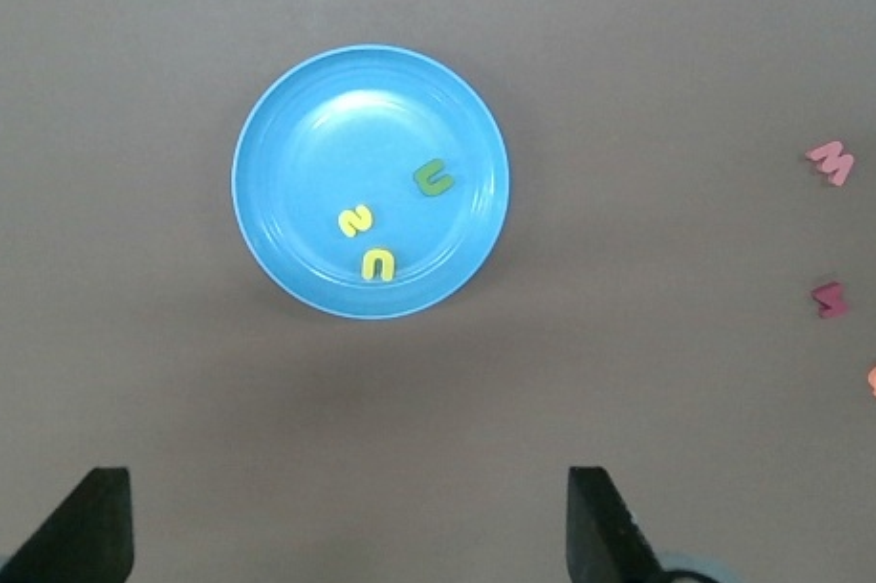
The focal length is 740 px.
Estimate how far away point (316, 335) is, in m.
0.569
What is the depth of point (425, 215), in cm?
55.2
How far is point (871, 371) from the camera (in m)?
0.591
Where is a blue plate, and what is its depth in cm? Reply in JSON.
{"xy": [373, 174], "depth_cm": 54.9}
